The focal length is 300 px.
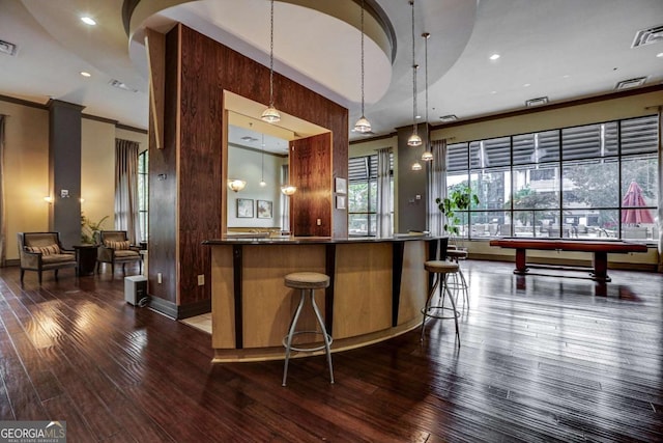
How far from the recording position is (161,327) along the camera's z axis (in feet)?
11.1

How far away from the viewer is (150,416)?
1.81 m

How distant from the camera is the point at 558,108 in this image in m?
8.09

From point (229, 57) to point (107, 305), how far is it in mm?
3906

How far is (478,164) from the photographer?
9.41 metres

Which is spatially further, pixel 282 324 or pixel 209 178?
pixel 209 178

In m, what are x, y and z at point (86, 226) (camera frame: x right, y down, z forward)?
(-6.90, 0.15, 8.45)

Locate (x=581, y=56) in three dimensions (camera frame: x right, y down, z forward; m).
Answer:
(4.73, -3.12, 5.68)

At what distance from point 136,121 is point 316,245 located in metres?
9.27

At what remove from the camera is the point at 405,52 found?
15.4ft

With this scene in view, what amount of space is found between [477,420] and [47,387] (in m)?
2.87

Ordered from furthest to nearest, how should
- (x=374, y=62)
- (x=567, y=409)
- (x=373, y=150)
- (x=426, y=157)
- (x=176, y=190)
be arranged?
(x=373, y=150)
(x=426, y=157)
(x=374, y=62)
(x=176, y=190)
(x=567, y=409)

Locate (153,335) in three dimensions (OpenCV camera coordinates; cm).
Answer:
(-186, 119, 314)

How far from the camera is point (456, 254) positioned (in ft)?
16.5

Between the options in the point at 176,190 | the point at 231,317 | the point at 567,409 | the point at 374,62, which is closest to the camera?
the point at 567,409

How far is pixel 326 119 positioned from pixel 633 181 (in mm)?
7755

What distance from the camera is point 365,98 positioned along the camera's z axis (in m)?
6.06

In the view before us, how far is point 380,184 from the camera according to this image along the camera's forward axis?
10672 mm

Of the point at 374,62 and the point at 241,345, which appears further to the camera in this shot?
the point at 374,62

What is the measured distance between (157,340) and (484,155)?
31.4ft

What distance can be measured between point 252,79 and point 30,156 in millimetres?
7221

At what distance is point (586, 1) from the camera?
13.7 feet

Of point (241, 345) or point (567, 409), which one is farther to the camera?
point (241, 345)
